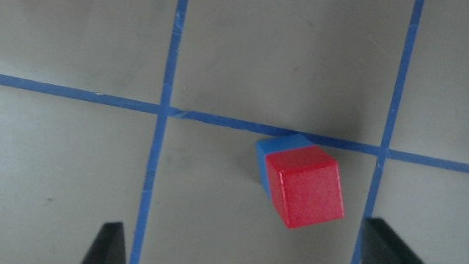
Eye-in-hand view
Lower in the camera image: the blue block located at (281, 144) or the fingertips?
The fingertips are lower in the camera image.
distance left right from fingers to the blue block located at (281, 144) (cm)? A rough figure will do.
It's 6 cm right.
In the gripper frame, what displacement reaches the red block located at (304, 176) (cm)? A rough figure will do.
It's 6 cm right, 3 cm down and 15 cm forward.
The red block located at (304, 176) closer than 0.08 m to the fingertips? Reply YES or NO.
NO
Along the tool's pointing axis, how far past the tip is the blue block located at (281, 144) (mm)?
Close to 218 mm.
